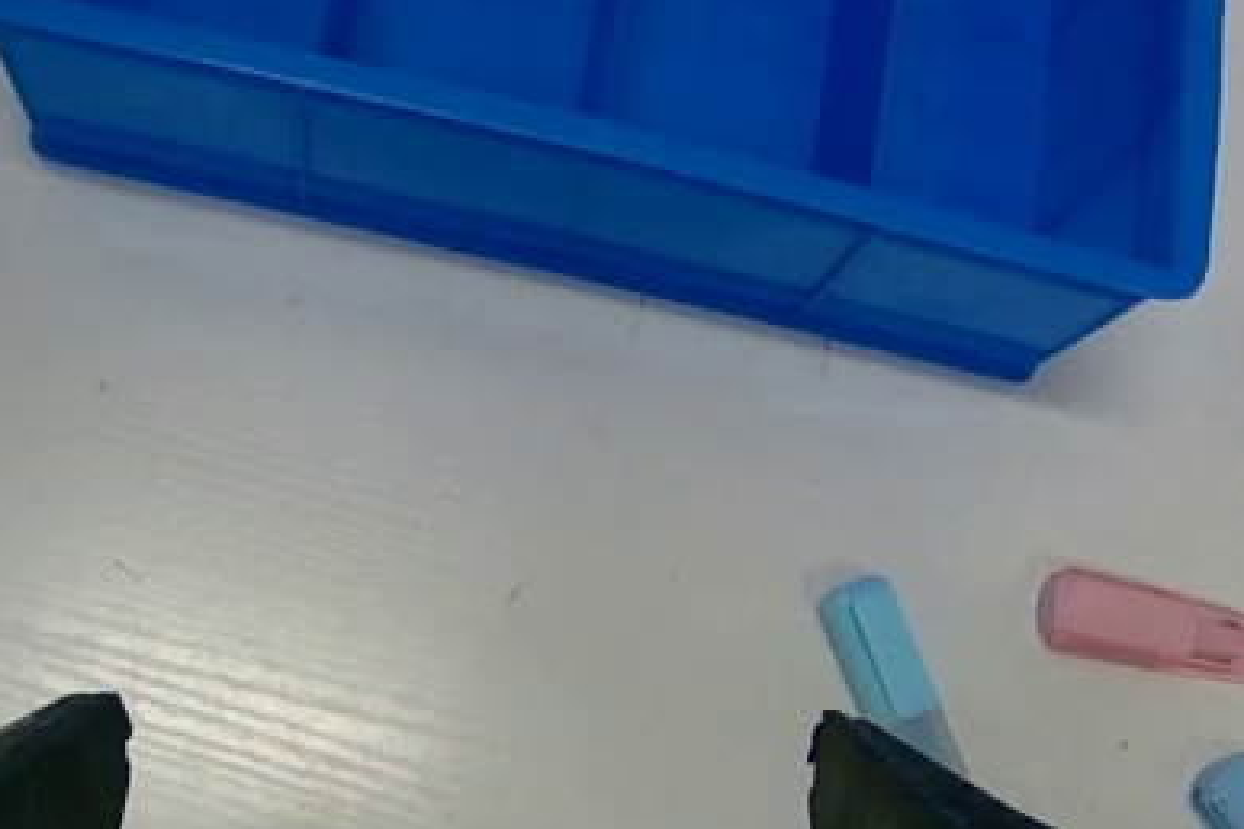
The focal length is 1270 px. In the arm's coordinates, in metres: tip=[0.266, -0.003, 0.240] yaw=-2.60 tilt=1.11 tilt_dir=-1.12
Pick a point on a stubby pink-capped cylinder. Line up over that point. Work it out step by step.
Stubby pink-capped cylinder: pixel (1100, 615)
Spot straight below the gripper: (362, 821)
Offset right in the picture ≈ 0.234 m
Offset up in the picture ≈ 0.067 m
Picture right, in the arm's axes = (cos(yaw), sin(yaw)) = (cos(-2.60), sin(-2.60)) = (-0.857, -0.516)
Picture up, in the arm's axes = (-sin(yaw), cos(yaw)) = (0.516, -0.857)
Move = offset right · picture right + offset up · picture up = 0.234 · (-0.857, -0.516) + 0.067 · (0.516, -0.857) = (-0.166, -0.178) m
New position = tip + move = (0.266, -0.003) + (-0.166, -0.178) = (0.100, -0.181) m
Length of the move = √((-0.166)² + (-0.178)²) = 0.243 m
Lined up before the move (within 0.02 m)? 0.243 ≥ 0.02, so no
